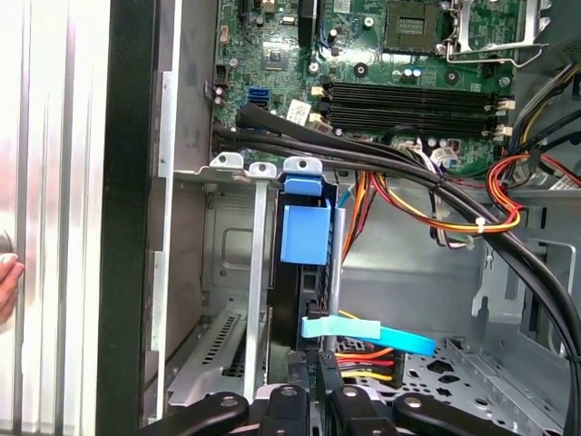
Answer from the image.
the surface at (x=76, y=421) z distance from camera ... 13.3 inches.
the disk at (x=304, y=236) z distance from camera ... 6.5 inches.
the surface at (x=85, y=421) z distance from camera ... 13.4 inches.
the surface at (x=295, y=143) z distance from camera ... 9.2 inches.
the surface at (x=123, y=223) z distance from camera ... 5.9 inches.
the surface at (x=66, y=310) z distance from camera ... 13.1 inches.
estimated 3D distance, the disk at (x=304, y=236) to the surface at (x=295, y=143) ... 3.5 inches.
